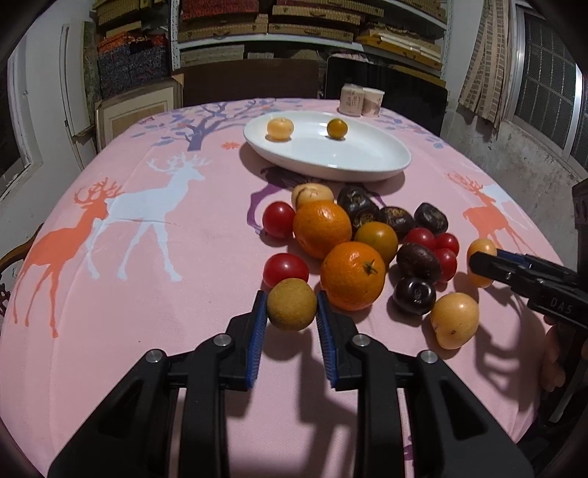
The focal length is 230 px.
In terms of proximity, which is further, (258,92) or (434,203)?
(258,92)

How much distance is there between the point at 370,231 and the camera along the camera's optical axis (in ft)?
0.546

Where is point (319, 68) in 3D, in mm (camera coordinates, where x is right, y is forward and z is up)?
(181, 1108, 1090)

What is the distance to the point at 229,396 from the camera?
0.350ft

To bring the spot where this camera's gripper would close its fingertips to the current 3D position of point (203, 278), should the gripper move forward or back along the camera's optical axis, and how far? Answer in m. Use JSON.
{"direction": "forward", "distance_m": 0.034}

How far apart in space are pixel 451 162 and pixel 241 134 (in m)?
0.446

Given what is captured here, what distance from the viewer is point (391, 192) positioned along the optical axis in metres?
0.270

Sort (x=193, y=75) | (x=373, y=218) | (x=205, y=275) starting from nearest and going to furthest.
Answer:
(x=205, y=275)
(x=373, y=218)
(x=193, y=75)

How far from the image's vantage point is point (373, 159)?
32.7 cm

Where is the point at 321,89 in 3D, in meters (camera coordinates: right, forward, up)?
(0.196, 1.203, 0.980)

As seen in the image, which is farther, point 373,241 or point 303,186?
point 303,186

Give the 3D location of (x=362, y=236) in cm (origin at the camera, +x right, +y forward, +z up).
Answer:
(5.5, 16.7, 0.5)

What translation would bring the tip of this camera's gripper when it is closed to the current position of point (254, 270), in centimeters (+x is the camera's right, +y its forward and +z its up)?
(-2.8, 4.5, 1.3)

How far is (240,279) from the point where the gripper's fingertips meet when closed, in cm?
5.3

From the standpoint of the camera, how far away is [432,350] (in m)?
0.129

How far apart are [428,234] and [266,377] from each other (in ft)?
0.590

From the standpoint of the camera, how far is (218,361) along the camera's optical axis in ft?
0.221

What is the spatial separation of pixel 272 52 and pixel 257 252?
58.22 inches

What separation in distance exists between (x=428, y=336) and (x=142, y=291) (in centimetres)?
22.4

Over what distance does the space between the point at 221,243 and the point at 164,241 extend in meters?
0.056

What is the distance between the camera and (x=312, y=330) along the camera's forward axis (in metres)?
0.142

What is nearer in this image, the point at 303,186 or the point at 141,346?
the point at 141,346

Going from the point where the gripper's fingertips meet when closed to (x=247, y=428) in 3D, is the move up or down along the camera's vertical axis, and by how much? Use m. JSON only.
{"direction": "down", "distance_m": 0.070}

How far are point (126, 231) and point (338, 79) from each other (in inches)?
55.10

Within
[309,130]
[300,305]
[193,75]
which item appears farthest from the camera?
[193,75]

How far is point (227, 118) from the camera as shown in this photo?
18.19 inches

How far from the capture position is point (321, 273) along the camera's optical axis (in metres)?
0.143
